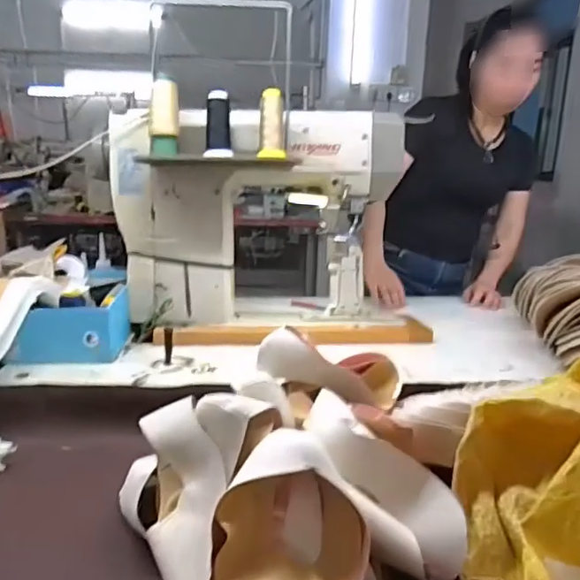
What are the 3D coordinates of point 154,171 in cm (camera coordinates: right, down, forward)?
(-26.2, -22.8, 107.2)

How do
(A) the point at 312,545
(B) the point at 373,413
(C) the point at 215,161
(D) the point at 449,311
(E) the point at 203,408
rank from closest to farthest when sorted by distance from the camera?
(A) the point at 312,545 → (E) the point at 203,408 → (B) the point at 373,413 → (C) the point at 215,161 → (D) the point at 449,311

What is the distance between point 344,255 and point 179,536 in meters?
0.75

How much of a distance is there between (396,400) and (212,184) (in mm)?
550

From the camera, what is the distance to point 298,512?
22.56 inches

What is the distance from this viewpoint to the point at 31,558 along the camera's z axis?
2.310 feet

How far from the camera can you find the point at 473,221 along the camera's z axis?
5.026ft

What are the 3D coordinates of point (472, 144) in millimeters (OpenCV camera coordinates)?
(483, -385, 1472)

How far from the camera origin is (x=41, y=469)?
0.83 m

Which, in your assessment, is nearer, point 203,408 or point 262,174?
point 203,408

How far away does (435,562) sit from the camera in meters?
0.57

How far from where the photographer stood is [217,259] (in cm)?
112.5

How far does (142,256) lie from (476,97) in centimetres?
94.1

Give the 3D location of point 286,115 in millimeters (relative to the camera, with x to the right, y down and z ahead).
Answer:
(-6, -336, 1068)

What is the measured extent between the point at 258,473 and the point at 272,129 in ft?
2.17

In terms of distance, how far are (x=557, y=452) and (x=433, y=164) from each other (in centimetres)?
100.5

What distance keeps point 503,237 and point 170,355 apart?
100.3 cm

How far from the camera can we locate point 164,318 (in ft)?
3.62

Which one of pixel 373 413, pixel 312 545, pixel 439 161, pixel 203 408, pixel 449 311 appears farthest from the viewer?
pixel 439 161

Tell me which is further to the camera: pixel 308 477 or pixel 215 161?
pixel 215 161

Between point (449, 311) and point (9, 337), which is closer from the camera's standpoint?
point (9, 337)

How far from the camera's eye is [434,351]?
1.07 metres

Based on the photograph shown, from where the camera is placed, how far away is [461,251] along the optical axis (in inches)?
60.91
